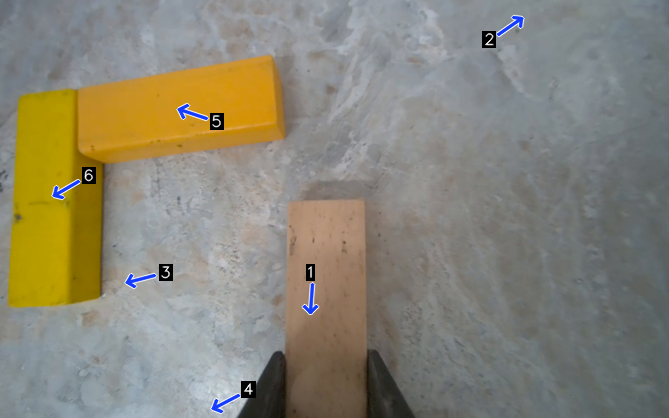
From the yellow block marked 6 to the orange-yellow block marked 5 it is 0.067 meters.
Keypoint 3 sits 0.110 meters from the camera.
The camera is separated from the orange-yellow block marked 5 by 0.104 meters.
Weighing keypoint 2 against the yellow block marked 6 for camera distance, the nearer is the yellow block marked 6.
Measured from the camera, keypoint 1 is 0.084 meters away.
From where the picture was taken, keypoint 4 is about 0.102 meters away.
